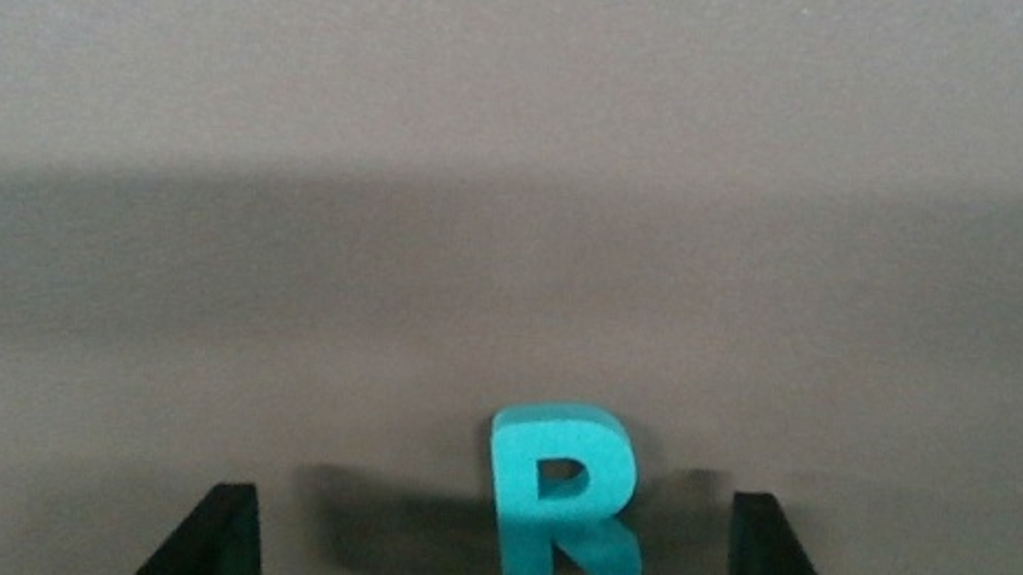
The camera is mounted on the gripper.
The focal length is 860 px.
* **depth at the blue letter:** 0.151 m
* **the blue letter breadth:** 0.024 m
